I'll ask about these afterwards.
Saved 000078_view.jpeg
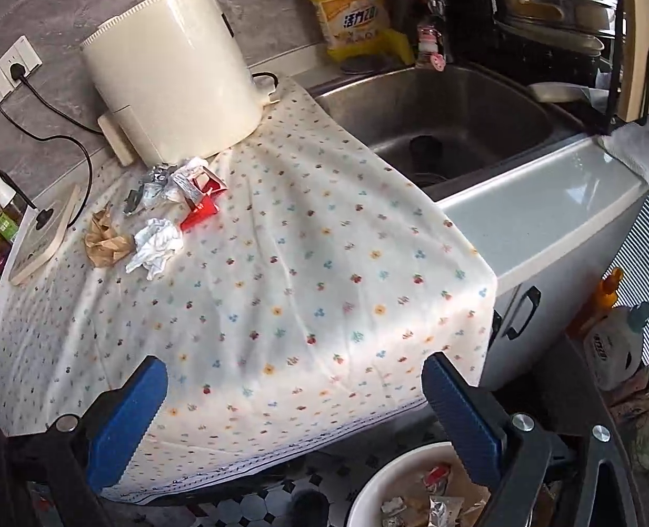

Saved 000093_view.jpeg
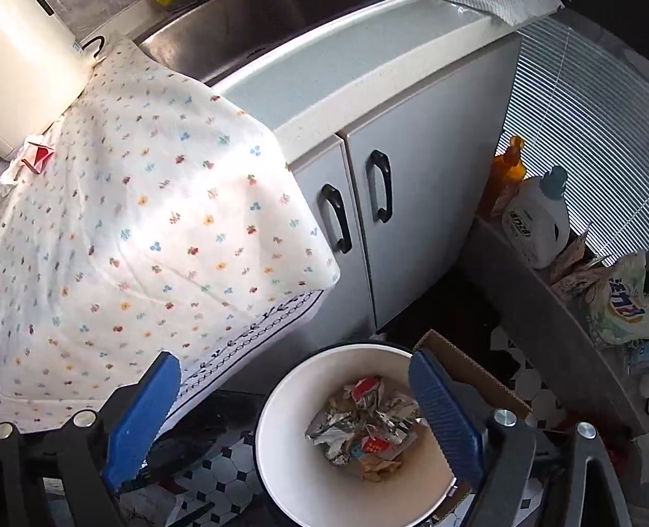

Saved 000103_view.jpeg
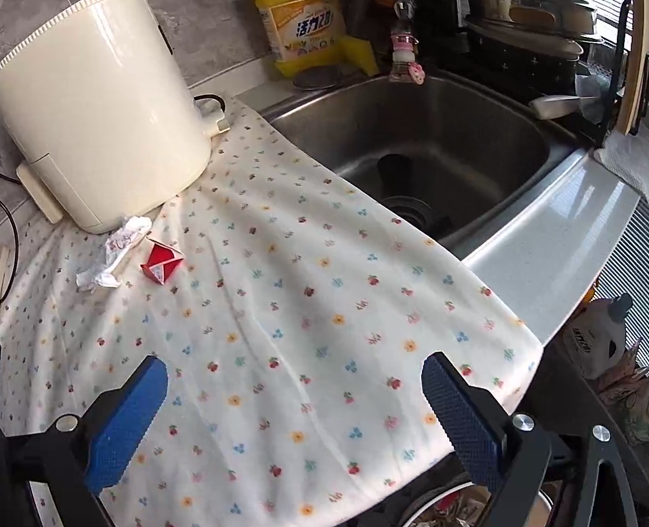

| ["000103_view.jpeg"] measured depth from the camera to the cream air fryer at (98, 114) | 22.9 cm |
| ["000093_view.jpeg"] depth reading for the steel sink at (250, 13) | 44.3 cm |
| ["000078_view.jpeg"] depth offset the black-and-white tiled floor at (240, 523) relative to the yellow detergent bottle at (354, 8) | 38.9 cm |
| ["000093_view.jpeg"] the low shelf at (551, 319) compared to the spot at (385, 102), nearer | the spot at (385, 102) |
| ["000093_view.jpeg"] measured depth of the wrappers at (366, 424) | 49.3 cm |
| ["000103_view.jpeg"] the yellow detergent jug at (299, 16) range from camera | 41.0 cm |
